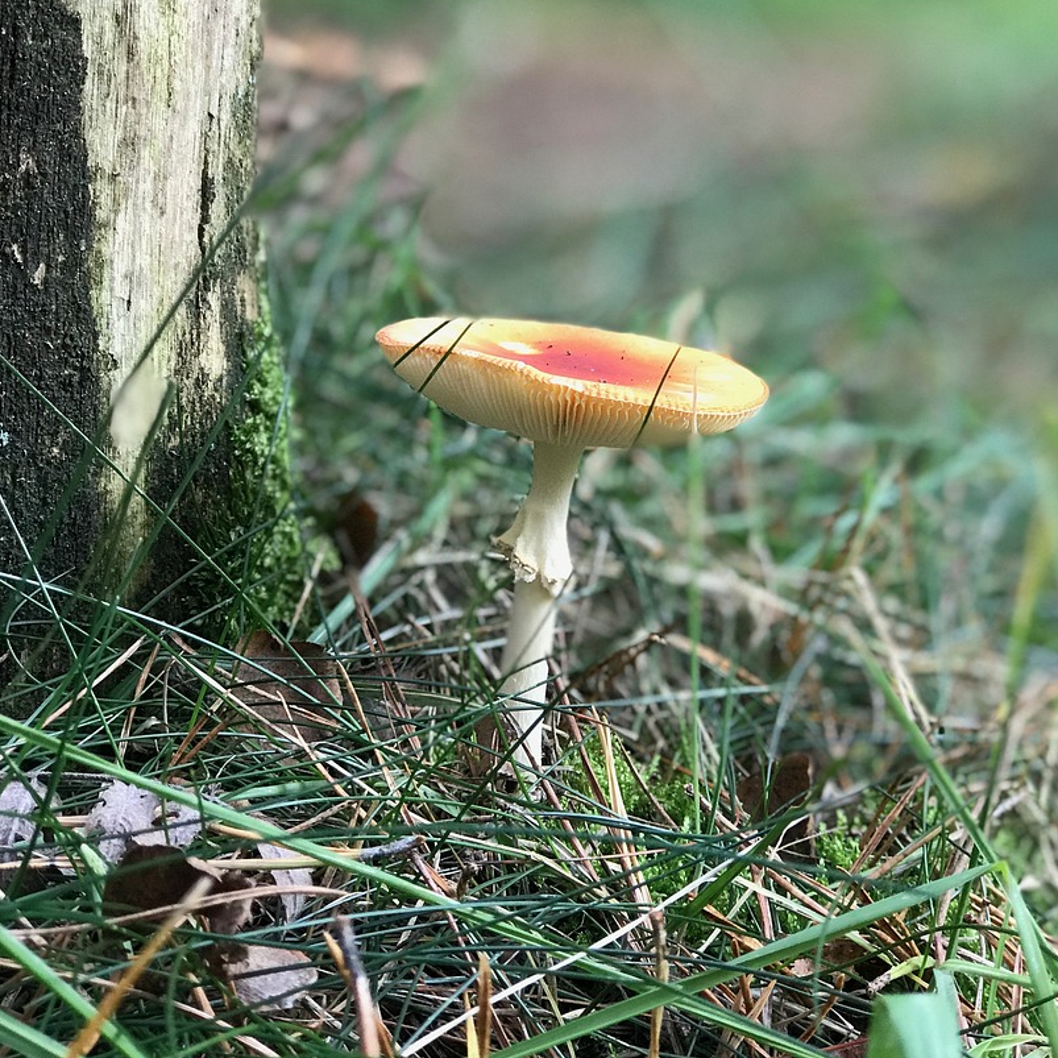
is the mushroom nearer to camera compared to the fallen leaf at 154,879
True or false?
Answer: False.
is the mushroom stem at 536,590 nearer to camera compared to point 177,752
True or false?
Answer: False.
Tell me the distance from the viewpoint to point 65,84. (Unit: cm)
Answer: 40 centimetres.
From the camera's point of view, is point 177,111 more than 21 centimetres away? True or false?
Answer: True.
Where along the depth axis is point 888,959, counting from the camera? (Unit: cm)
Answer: 41 centimetres.
